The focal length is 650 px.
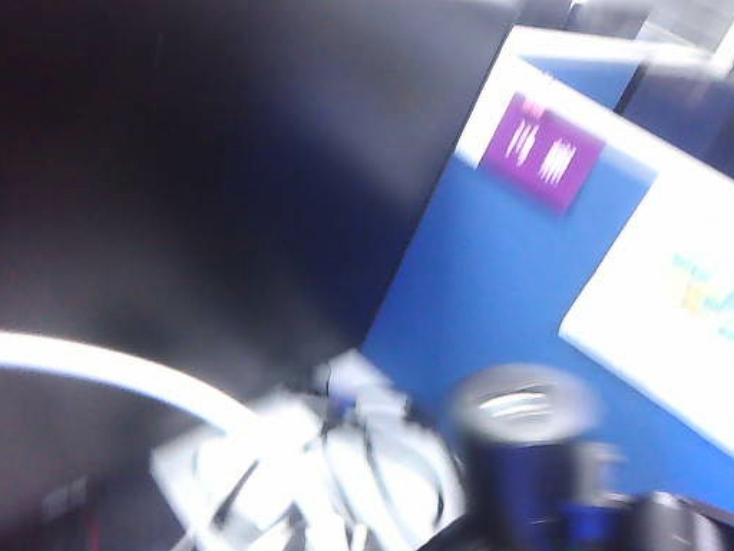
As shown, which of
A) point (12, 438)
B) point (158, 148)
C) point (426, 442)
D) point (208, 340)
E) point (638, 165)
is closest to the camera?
point (158, 148)

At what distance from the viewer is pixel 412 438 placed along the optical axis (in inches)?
33.72

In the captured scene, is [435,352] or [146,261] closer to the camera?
[146,261]

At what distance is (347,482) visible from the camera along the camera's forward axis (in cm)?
70.2

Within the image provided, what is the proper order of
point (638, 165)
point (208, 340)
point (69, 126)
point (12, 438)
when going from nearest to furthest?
point (69, 126), point (12, 438), point (208, 340), point (638, 165)

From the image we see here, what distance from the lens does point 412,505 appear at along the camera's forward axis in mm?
766

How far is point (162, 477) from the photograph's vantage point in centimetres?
63.3

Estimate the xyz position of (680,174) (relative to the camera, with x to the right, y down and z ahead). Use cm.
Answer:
(30.3, -9.8, 61.9)

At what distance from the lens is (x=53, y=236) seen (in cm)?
29.6

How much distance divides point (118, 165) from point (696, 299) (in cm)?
55.5

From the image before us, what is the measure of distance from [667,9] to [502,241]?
1.271 metres

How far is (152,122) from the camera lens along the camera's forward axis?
29.8 centimetres

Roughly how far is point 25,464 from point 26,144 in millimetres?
213

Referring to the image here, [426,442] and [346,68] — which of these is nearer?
[346,68]

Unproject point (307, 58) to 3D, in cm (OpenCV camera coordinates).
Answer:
(-3.1, -11.5, 34.6)

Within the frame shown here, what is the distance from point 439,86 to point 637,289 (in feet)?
1.127

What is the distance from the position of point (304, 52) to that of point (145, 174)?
0.103m

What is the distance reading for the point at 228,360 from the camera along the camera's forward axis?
0.480 metres

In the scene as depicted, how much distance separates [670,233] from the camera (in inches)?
25.03

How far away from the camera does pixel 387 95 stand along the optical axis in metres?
0.420

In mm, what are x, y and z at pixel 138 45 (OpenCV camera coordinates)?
(-93, -94, 271)

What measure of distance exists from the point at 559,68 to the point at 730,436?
58.4cm

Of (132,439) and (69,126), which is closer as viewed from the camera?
(69,126)
